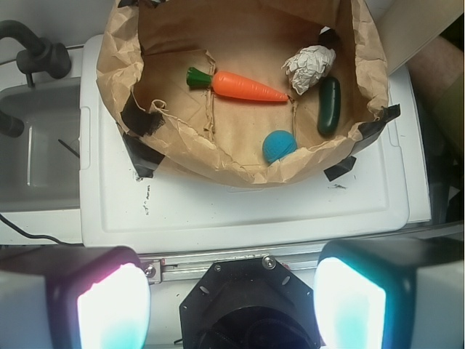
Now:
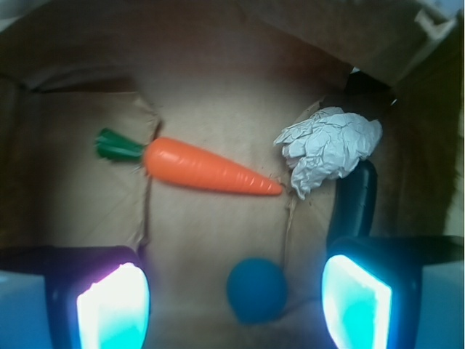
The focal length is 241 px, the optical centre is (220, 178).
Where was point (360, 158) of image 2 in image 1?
[325, 65]
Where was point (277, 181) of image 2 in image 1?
[284, 94]
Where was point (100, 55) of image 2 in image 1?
[184, 31]
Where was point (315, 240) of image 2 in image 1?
[310, 127]
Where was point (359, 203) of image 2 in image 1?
[332, 100]
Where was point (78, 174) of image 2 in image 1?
[170, 98]
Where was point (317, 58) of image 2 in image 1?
[299, 27]
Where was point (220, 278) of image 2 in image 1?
[257, 151]
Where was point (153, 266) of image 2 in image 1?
[218, 146]
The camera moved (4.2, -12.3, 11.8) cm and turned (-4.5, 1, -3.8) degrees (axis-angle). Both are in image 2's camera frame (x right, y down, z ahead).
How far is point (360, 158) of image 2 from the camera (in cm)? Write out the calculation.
In image 1: (325, 65)
Lens distortion: small
Corrected for the turn = (325, 65) rotated by (4.5, -1, 3.8) degrees = (332, 49)
Shift in y = 49 - 158 = -109 px
Pixels from centre = 49 - 178 = -129 px
Depth = (focal length × move down - pixels from centre × move ahead) / shift = (241 × (-12.3) - (-129) × 11.8) / (-109) = (-2964.3 - (-1522.2)) / (-109) = -1442.1 / (-109) = 13.2 cm
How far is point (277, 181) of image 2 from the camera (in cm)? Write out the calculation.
In image 1: (284, 94)
Lens distortion: small
Corrected for the turn = (284, 94) rotated by (4.5, -1, 3.8) degrees = (288, 77)
Shift in y = 77 - 181 = -104 px
Pixels from centre = 77 - 178 = -101 px
Depth = (focal length × move down - pixels from centre × move ahead) / shift = (241 × (-12.3) - (-101) × 11.8) / (-104) = (-2964.3 - (-1191.8)) / (-104) = -1772.5 / (-104) = 17.0 cm
